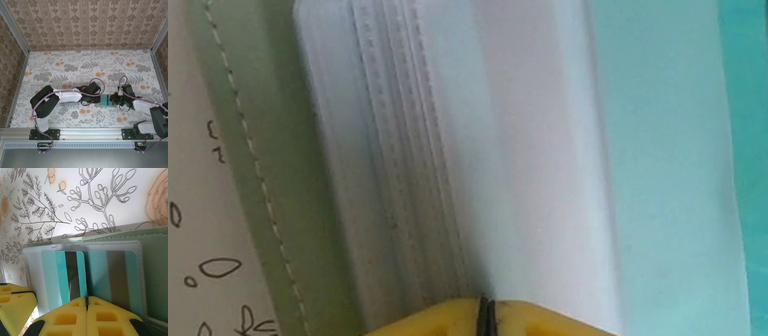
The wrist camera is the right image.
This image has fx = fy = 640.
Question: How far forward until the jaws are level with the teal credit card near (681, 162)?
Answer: Around 2.0 cm.

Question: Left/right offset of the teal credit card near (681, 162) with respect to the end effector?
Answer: 3.2 cm right.

